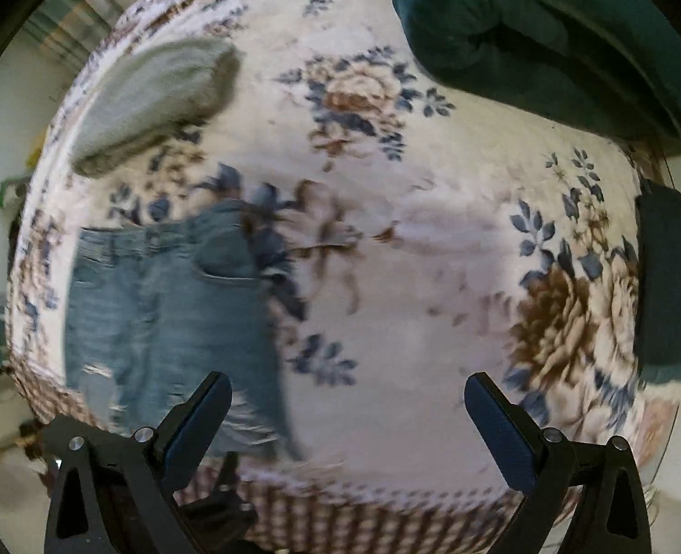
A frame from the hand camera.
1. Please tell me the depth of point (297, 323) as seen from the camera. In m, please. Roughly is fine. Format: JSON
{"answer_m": 0.26}
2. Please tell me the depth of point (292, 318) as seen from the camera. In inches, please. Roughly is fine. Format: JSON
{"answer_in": 10}
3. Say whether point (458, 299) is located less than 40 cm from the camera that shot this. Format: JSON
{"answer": true}
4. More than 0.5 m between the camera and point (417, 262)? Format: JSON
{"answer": false}
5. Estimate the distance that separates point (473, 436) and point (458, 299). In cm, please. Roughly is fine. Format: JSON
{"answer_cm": 14}
